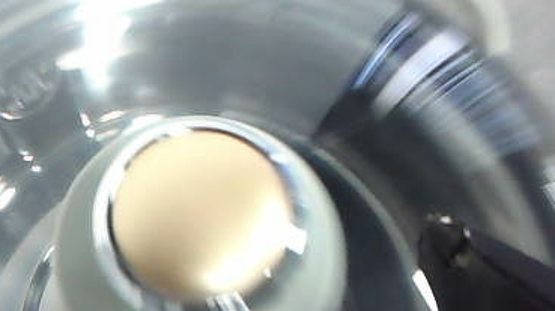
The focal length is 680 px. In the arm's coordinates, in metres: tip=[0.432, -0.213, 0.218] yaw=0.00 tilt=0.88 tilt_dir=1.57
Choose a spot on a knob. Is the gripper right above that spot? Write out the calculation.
Knob: at (205, 254)
Where the gripper would land: (193, 257)
Offset right in the picture ≈ 0.003 m
Offset up in the picture ≈ 0.001 m
Picture right, in the arm's axes = (cos(yaw), sin(yaw)) = (cos(0.00), sin(0.00)) = (1.000, 0.000)
Picture up, in the arm's axes = (-sin(yaw), cos(yaw)) = (0.000, 1.000)
Move = offset right × picture right + offset up × picture up = 0.003 × (1.000, 0.000) + 0.001 × (0.000, 1.000) = (0.003, 0.001) m
Goal = tip + move = (0.432, -0.213) + (0.003, 0.001) = (0.435, -0.212) m
Distance to move = √(0.003² + 0.001²) = 0.003 m
Lined up (within 0.02 m)? 0.003 < 0.02, so yes
